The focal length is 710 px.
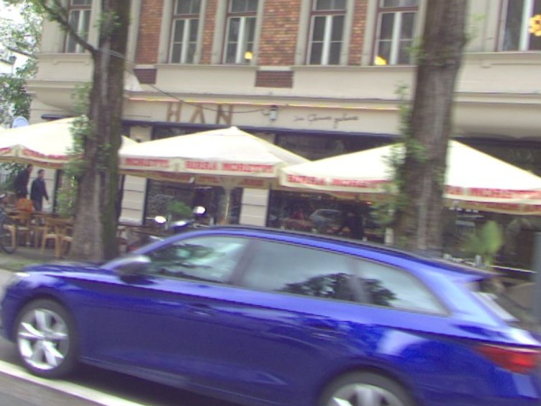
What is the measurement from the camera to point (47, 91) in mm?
20293

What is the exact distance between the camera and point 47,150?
1389 centimetres

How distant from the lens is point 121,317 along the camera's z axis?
5.29 metres

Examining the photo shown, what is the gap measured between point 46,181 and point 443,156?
50.6ft

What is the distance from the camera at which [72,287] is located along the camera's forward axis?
18.2ft

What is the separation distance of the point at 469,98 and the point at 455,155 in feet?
13.8

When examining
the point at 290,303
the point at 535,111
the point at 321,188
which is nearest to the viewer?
the point at 290,303

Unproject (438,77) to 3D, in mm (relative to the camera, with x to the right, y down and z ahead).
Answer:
(2115, -1539, 9446)

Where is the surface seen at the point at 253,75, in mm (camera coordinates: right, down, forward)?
(-493, -3249, 19034)

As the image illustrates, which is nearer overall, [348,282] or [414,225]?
[348,282]

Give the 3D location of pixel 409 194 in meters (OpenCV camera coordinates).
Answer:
(1.80, -0.11, 9.64)

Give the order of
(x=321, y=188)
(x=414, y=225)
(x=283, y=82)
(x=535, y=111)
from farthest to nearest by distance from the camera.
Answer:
(x=283, y=82) > (x=535, y=111) > (x=321, y=188) > (x=414, y=225)

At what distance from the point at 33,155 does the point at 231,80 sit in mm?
6908

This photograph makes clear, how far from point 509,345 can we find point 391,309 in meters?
0.72

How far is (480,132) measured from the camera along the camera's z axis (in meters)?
16.1

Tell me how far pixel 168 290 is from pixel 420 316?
181 cm

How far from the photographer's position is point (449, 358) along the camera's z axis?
179 inches

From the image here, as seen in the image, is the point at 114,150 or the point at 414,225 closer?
the point at 414,225

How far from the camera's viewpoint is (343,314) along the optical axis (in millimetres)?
4839

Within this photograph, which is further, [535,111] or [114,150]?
[535,111]

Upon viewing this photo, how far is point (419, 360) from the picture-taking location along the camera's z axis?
15.0 feet

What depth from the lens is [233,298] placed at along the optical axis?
16.6 ft

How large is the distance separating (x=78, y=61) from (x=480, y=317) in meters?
17.3
